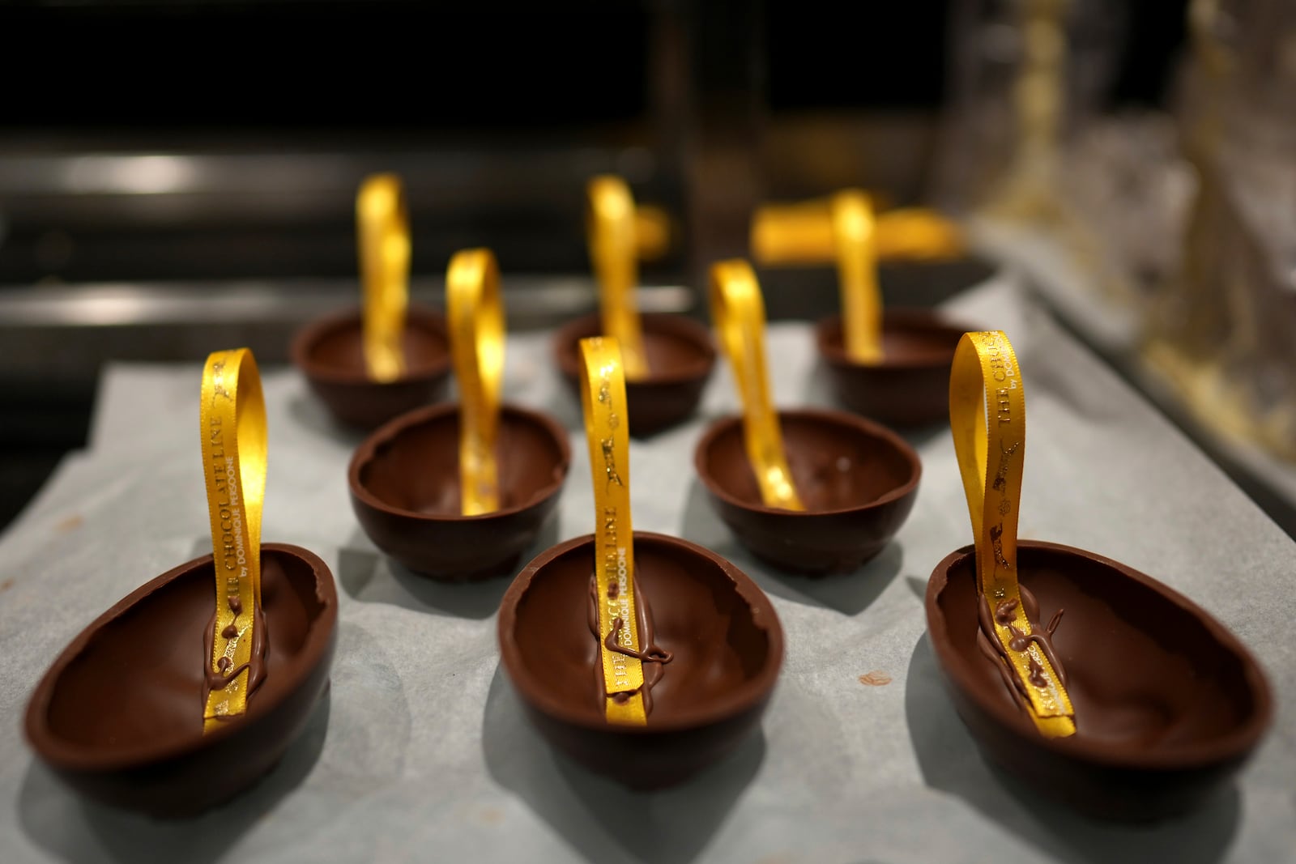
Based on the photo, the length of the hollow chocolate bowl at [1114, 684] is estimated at 0.080 m.
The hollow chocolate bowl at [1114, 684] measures 0.053 m across.
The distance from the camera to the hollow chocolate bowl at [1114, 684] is 0.288 m.
